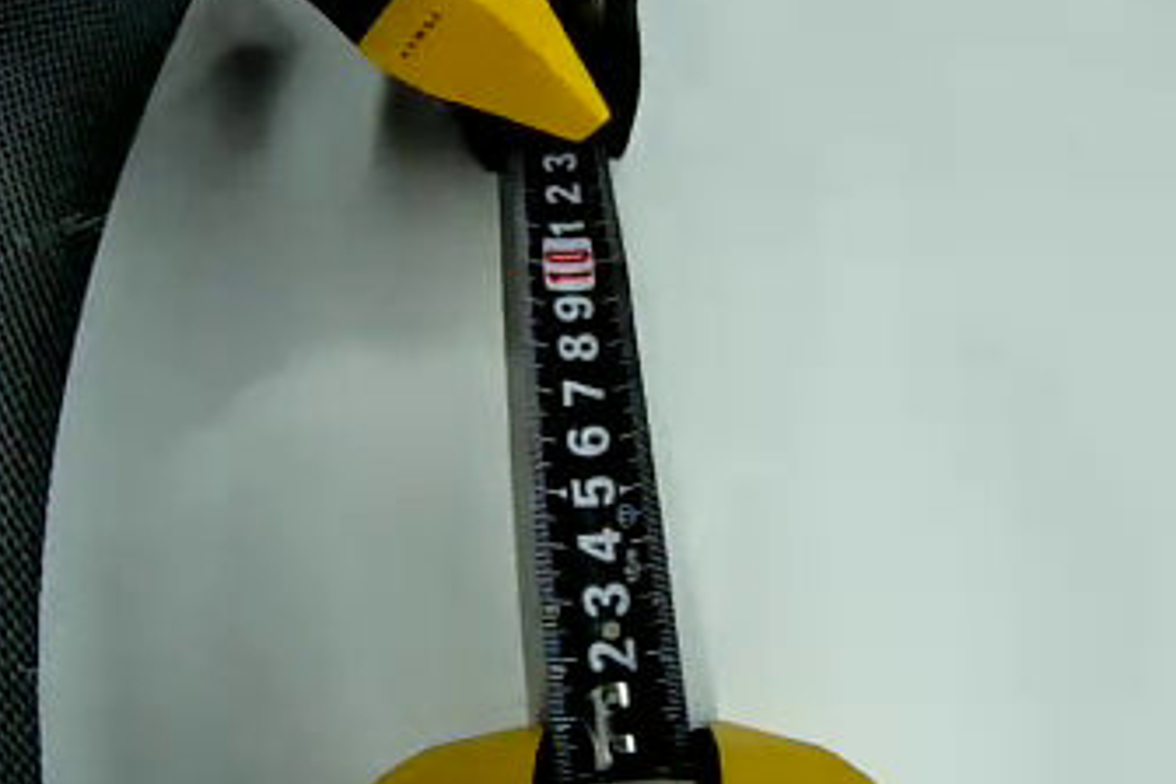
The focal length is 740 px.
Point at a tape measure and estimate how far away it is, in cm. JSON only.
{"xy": [614, 712], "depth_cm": 10.7}
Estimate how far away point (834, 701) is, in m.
0.127
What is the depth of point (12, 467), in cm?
15.0
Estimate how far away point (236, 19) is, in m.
0.213
